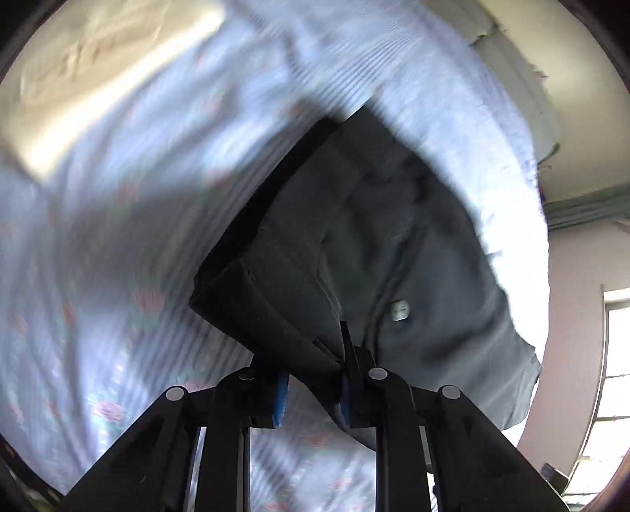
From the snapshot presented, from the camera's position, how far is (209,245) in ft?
0.441

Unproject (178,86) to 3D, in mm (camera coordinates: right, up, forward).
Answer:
(-106, 143, 130)

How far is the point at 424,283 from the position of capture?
19.4cm

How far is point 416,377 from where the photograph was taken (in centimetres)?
18.0

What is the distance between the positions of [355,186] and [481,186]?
0.962 ft

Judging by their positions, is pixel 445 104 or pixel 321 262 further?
pixel 445 104

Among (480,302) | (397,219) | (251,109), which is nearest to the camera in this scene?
(251,109)

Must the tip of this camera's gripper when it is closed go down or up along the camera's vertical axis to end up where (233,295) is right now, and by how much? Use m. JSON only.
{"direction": "up", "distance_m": 0.024}

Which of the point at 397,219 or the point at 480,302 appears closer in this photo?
the point at 397,219

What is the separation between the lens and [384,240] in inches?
7.13

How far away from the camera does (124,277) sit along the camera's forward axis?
0.110 meters

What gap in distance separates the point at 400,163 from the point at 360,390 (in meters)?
0.207

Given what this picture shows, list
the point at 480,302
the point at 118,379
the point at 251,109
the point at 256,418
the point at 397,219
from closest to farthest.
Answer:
the point at 256,418 < the point at 118,379 < the point at 251,109 < the point at 397,219 < the point at 480,302

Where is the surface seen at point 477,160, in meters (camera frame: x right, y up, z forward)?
(0.296, 0.188, 0.324)

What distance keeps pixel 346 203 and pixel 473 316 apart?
0.650ft

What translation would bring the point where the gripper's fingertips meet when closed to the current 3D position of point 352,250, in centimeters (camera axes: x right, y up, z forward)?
(2.9, 4.6, 3.9)

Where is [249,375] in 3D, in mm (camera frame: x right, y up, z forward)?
(-23, -41, 82)

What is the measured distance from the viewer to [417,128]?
245 mm

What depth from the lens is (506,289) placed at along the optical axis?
311mm

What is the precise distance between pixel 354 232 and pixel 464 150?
0.996 ft

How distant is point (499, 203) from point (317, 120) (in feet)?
1.287

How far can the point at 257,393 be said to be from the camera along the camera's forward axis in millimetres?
74

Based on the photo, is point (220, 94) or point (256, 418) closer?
point (256, 418)

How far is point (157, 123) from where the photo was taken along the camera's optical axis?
123 millimetres

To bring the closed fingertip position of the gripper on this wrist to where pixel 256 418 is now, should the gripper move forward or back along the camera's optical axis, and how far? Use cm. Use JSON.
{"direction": "back", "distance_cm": 6.4}

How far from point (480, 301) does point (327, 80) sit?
30.1 cm

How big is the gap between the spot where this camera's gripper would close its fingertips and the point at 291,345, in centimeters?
4.0
